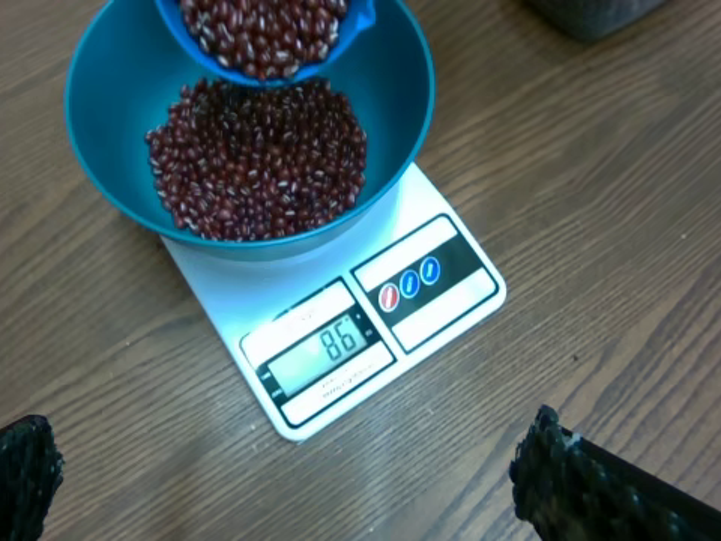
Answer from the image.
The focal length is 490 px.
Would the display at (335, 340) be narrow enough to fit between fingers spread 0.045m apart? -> Yep.
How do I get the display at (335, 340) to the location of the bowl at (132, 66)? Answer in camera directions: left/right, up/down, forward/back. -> Left by 0.11m, up by 0.15m, back by 0.01m.
